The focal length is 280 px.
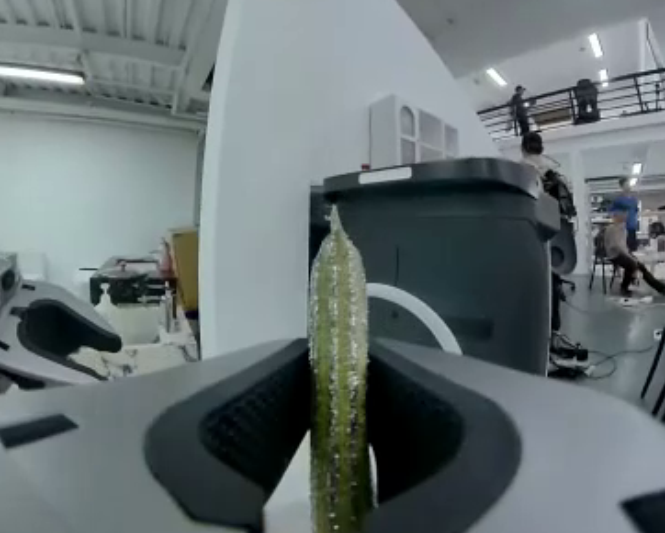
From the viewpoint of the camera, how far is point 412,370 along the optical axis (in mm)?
91

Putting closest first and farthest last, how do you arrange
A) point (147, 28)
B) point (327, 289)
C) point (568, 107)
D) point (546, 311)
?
point (327, 289)
point (546, 311)
point (147, 28)
point (568, 107)

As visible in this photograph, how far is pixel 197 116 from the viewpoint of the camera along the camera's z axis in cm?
310.5

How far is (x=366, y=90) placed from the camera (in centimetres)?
178.2

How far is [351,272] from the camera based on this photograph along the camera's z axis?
10.2cm

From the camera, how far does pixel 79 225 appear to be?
2791mm

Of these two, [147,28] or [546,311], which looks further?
[147,28]

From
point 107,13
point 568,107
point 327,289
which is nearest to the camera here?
point 327,289

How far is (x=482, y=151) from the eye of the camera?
9.766ft

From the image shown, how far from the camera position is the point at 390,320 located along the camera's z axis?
2.031 feet

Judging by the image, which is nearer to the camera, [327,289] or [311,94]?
[327,289]

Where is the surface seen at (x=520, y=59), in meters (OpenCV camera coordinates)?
(3.572, -3.652, 3.647)

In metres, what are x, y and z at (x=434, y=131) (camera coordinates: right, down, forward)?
(0.873, -1.112, 2.079)

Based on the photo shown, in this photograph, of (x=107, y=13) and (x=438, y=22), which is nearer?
(x=107, y=13)

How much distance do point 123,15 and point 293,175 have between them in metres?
2.518

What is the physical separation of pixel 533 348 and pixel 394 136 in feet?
5.539

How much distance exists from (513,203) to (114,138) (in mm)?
4289

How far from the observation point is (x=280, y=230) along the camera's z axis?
2.142 feet

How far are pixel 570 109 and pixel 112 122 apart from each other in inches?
282.67

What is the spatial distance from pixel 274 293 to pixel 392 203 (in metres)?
0.346

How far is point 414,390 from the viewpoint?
0.085 metres

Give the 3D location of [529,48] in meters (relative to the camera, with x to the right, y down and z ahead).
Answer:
(3.633, -3.715, 3.378)

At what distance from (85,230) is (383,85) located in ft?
12.530
